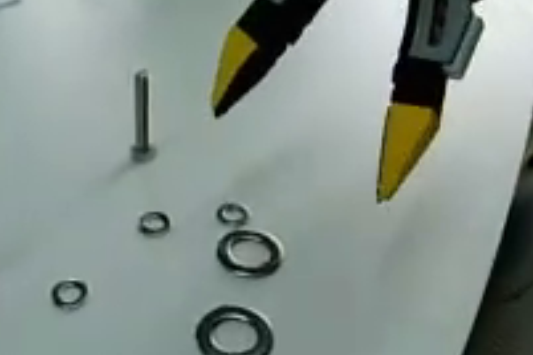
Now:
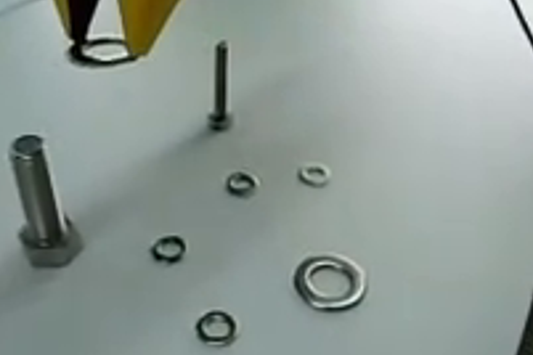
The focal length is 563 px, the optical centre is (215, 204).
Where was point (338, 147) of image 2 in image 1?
[263, 182]
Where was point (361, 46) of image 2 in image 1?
[307, 71]
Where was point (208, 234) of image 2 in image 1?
[112, 278]
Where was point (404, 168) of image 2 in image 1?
[333, 207]
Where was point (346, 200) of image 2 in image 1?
[264, 242]
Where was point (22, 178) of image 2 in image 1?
out of view
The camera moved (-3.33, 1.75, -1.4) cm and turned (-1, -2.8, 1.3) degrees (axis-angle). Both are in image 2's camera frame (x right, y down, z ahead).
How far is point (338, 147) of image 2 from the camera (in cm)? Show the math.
Match in image 1: (263, 182)
Lens distortion: small
Corrected for the turn = (263, 182) rotated by (1, 2.8, -1.3) degrees = (290, 171)
Disparity in x = 290 - 338 = -48 px
Pixels from centre = 290 - 215 = 75 px
Depth = (focal length * move right - pixels from centre * move ahead) / disparity = (563 * (-3.33) - 75 * (-1.4)) / (-48) = (-1874.79 - (-105)) / (-48) = -1769.79 / (-48) = 36.9 cm
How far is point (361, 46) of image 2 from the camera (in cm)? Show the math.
Match in image 1: (307, 71)
Lens distortion: too large to triangulate
Depth by eye ≈ 49.9 cm
